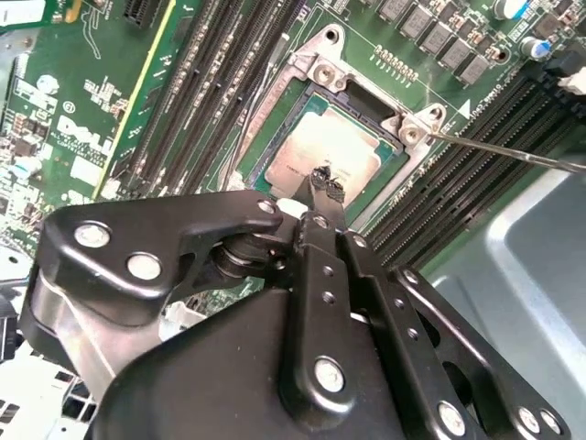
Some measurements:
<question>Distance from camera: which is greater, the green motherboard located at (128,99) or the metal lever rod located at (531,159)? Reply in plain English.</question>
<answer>As for the green motherboard located at (128,99) and the metal lever rod located at (531,159), the farther away is the green motherboard.</answer>
